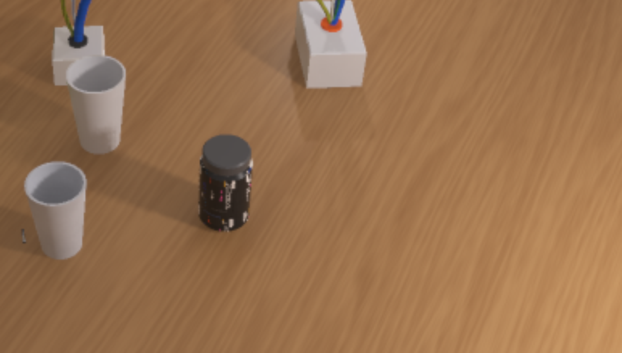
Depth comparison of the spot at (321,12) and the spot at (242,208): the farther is the spot at (321,12).
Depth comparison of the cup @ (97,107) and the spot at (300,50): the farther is the spot at (300,50).
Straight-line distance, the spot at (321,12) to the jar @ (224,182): thirty-eight centimetres.
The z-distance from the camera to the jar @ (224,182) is one hundred twenty-two centimetres.
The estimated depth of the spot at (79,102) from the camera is one hundred twenty-nine centimetres.
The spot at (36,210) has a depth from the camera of one hundred seventeen centimetres.
